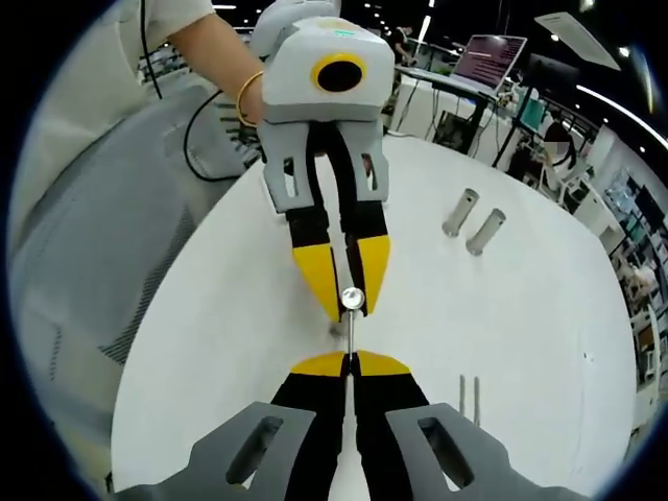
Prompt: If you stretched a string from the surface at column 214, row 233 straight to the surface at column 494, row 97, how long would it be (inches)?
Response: Approximately 26.2 in

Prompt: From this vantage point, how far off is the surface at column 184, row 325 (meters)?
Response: Approximately 0.149 m

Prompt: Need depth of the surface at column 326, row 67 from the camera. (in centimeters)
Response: Approximately 7.6 cm

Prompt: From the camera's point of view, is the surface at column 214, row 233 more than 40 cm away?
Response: No

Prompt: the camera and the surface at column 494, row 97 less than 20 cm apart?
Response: No

